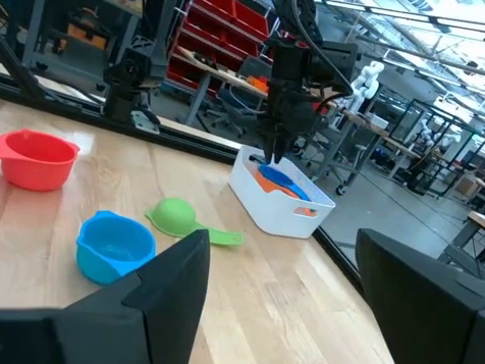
the red cup at pixel (41, 151) separation from fingertips (cm): 39.9
the white basket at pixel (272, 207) separation from fingertips (cm): 42.8
the light blue cup at pixel (116, 241) separation from fingertips (cm): 28.5
